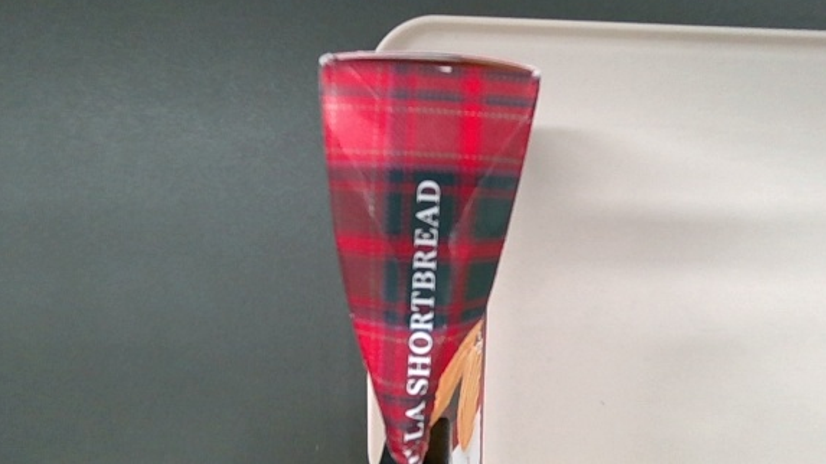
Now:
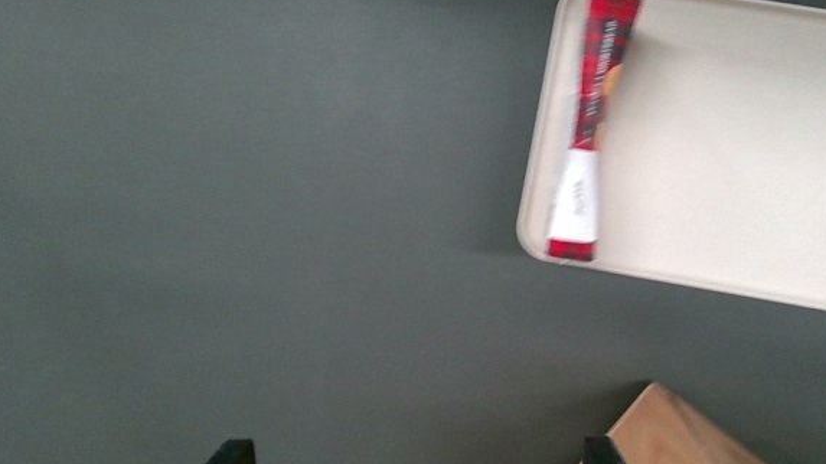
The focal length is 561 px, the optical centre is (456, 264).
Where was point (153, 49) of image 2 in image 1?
out of view
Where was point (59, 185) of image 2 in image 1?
out of view
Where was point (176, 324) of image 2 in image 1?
out of view
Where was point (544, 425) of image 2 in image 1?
out of view
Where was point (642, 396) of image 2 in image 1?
out of view
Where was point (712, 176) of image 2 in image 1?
[674, 325]
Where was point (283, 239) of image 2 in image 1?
out of view
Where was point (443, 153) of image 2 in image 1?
[211, 355]
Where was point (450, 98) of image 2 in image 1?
[202, 262]
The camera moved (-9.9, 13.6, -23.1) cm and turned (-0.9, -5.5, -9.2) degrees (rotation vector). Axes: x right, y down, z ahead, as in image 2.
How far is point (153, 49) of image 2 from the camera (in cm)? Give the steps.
Match in image 1: out of view, so can't triangulate
Depth by eye ≈ 56.1 cm
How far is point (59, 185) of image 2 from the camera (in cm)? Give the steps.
Match in image 1: out of view, so can't triangulate
Depth by eye ≈ 60.0 cm
